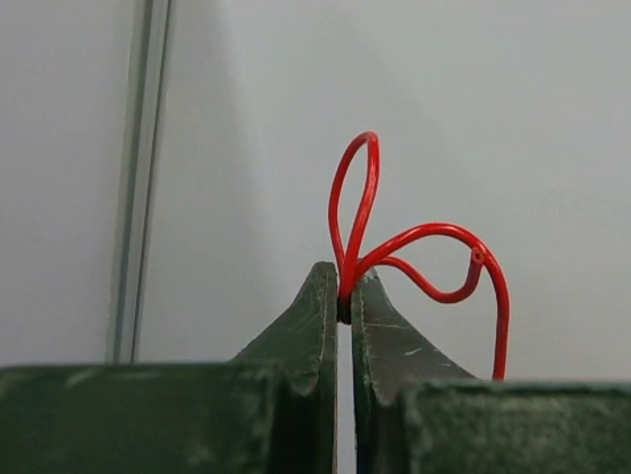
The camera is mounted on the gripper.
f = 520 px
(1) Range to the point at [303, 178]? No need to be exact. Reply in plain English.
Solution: In this image, the depth of the point at [303, 178] is roughly 58 centimeters.
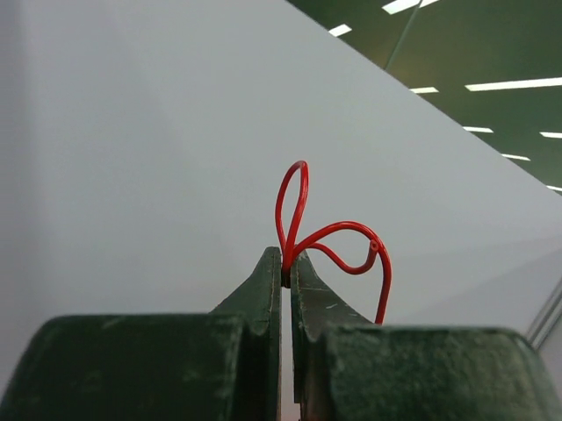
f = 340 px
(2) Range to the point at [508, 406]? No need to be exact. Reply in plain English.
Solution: In this image, the depth of the point at [508, 406] is roughly 3 centimeters.
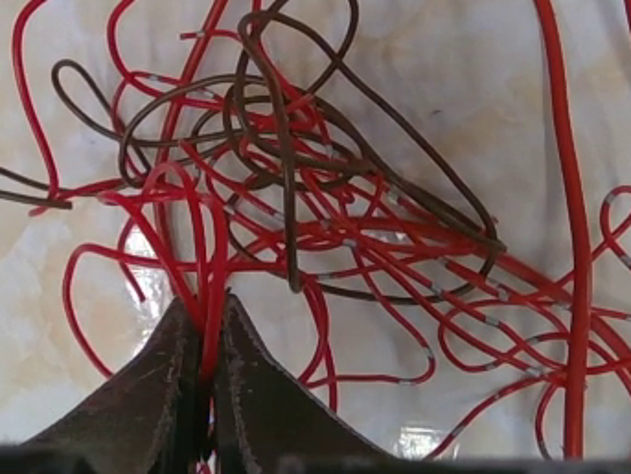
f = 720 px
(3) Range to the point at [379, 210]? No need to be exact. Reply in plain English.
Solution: In this image, the depth of the point at [379, 210] is roughly 18 centimeters.
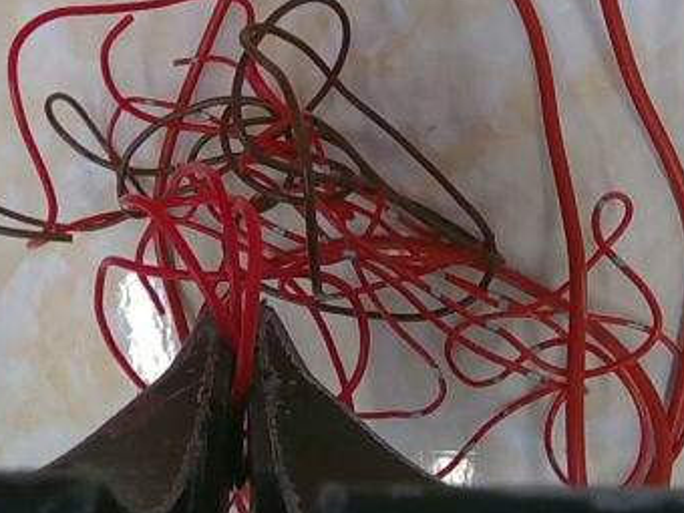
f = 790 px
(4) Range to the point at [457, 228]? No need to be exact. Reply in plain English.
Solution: In this image, the depth of the point at [457, 228] is roughly 19 centimeters.
